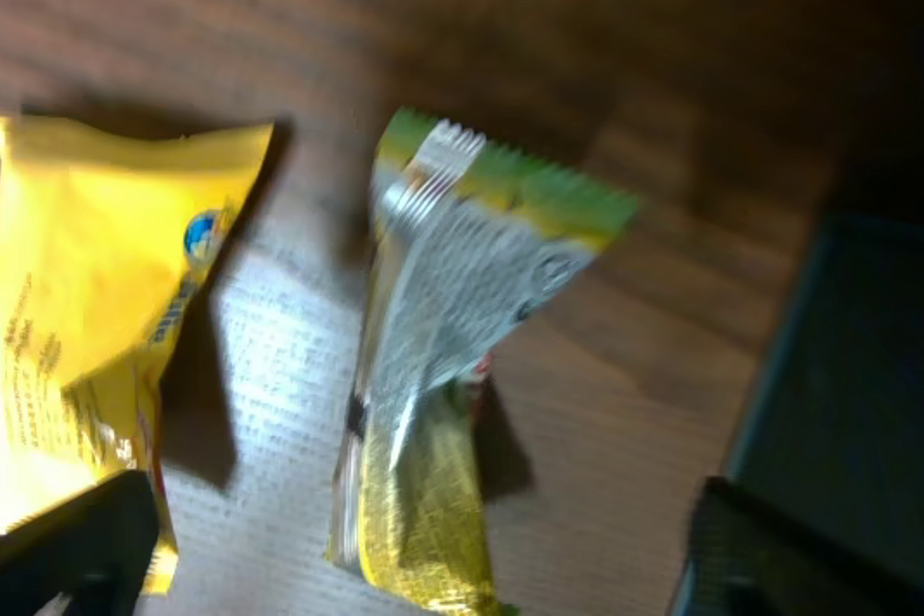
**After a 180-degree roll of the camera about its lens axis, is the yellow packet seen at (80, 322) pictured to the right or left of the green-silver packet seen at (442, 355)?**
Right.

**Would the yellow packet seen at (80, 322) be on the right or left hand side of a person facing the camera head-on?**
Right.

